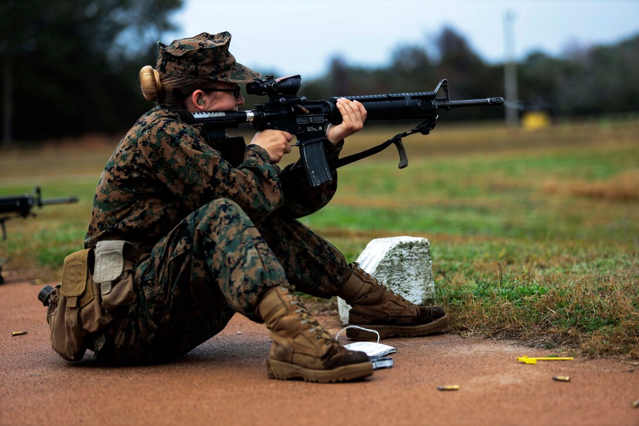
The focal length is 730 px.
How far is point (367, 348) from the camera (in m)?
4.137
